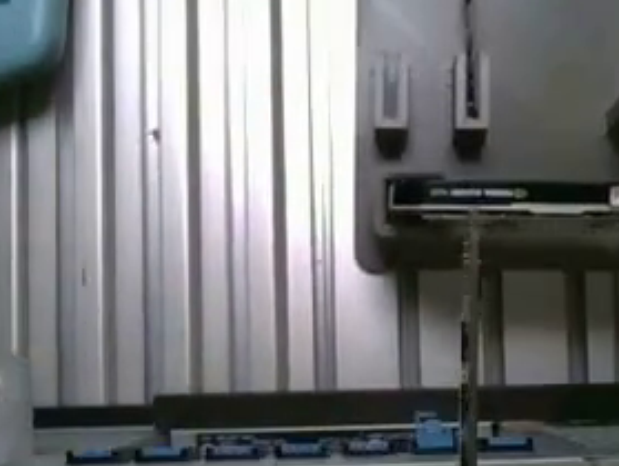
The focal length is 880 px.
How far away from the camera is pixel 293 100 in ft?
1.391

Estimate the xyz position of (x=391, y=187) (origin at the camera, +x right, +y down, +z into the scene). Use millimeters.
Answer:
(32, -17, 340)

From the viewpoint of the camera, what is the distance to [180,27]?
434 millimetres

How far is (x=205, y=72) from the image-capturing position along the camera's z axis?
0.430m

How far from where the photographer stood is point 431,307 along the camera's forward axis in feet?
1.332

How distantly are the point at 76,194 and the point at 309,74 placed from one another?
0.123 meters

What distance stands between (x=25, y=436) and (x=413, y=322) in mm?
191

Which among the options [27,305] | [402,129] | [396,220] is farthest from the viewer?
[27,305]

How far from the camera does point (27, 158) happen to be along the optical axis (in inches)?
16.94

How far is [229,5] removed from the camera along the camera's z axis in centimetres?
43.4

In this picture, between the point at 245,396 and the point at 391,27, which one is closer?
the point at 245,396

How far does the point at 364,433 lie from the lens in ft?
1.258

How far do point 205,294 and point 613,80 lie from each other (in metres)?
0.215

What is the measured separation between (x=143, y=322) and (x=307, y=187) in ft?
0.324

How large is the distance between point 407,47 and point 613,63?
97 mm

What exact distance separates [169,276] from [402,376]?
0.118 metres

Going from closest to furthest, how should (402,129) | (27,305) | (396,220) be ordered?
(396,220) < (402,129) < (27,305)

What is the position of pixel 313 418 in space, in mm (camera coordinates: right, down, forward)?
(2, 83, 388)

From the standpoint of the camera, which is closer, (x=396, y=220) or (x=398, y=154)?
(x=396, y=220)

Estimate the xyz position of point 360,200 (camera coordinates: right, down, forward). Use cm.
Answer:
(2.4, -1.4, 40.9)

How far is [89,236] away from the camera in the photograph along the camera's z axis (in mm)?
421

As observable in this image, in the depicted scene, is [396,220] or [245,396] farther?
[245,396]

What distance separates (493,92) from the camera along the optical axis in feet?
1.343
